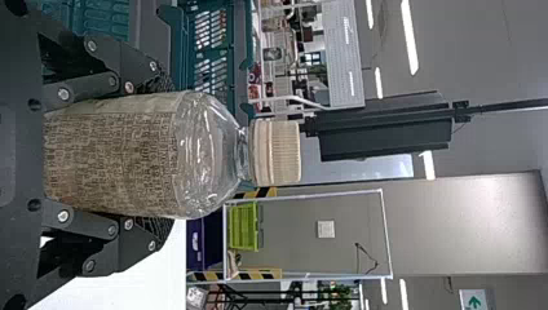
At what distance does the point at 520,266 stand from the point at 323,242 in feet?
4.318

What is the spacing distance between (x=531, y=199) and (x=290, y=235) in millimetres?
1726

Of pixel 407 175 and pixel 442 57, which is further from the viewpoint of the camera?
pixel 442 57

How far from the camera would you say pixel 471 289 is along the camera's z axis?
2.686 metres

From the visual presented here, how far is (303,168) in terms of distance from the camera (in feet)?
7.572

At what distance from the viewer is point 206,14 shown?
632 millimetres

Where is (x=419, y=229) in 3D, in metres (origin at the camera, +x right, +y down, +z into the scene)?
(1.031, 0.552, 2.038)

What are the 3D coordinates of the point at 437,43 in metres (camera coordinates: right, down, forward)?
(1.989, -1.382, 3.476)

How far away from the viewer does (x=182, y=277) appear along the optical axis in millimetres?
729

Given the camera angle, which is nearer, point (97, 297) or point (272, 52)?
point (97, 297)

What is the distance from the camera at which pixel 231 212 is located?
6.525 feet

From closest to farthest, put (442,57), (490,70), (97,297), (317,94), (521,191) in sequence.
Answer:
(97,297)
(521,191)
(490,70)
(442,57)
(317,94)

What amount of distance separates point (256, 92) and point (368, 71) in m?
5.459

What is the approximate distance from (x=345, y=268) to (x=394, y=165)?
2.860 ft

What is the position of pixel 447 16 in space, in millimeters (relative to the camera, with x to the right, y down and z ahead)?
(1973, -1603, 3234)

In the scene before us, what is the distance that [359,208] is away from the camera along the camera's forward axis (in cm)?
215.0

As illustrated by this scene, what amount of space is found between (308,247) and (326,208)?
12.94 inches

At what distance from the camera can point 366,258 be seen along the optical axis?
2.072 m

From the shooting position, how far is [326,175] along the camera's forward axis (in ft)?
7.440

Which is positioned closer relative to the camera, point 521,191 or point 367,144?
point 367,144

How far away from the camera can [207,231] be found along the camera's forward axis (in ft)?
6.268

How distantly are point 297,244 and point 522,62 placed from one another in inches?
86.68

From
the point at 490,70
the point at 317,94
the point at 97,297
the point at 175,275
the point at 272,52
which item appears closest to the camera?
the point at 97,297
